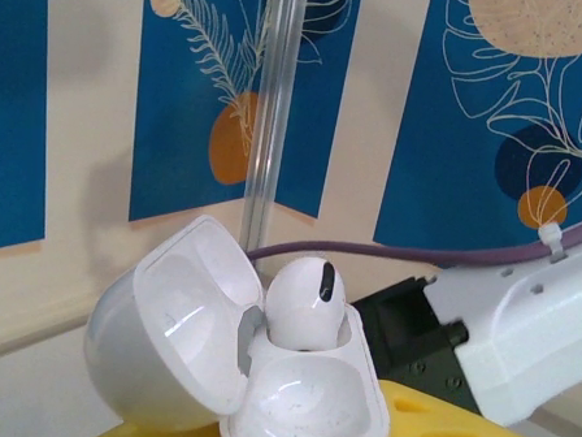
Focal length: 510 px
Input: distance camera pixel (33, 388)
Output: approximately 57.0 centimetres
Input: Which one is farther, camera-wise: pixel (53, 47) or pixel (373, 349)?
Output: pixel (53, 47)
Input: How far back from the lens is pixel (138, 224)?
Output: approximately 75.4 centimetres
